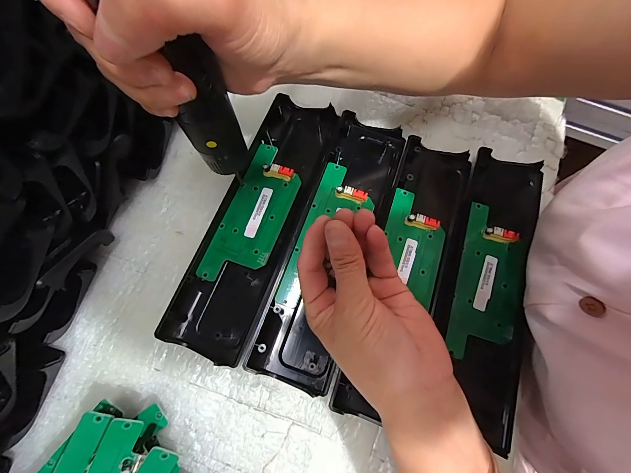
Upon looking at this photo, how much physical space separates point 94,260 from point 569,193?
1.210 ft

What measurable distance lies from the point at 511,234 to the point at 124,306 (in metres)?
0.34

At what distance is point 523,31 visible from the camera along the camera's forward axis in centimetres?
21.6

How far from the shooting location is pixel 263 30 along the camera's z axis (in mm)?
132

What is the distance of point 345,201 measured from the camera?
27.5 centimetres

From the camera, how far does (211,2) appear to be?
0.349 ft

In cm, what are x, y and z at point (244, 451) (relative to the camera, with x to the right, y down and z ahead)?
(-5.4, 16.3, 22.7)

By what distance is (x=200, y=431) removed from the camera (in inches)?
9.09

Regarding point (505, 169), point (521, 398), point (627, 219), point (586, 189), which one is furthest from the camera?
point (505, 169)

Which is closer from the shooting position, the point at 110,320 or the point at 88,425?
the point at 88,425

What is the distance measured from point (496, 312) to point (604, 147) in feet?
1.12

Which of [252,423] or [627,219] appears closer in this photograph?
[627,219]

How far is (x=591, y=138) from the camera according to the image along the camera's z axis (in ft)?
1.33

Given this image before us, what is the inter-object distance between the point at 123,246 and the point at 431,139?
317mm

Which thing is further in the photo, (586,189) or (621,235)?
(586,189)

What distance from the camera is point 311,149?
0.955ft

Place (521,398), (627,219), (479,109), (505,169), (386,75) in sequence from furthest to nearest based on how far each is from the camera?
(479,109)
(505,169)
(521,398)
(386,75)
(627,219)

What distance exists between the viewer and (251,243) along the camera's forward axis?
259 mm

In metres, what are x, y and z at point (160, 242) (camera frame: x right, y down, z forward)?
(-0.141, 0.005, 0.272)

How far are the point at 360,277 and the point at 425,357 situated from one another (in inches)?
2.26

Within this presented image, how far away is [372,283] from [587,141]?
16.88 inches

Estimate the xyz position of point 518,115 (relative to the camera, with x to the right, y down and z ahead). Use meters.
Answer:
(0.218, -0.130, 0.320)

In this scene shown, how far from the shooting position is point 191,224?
276mm
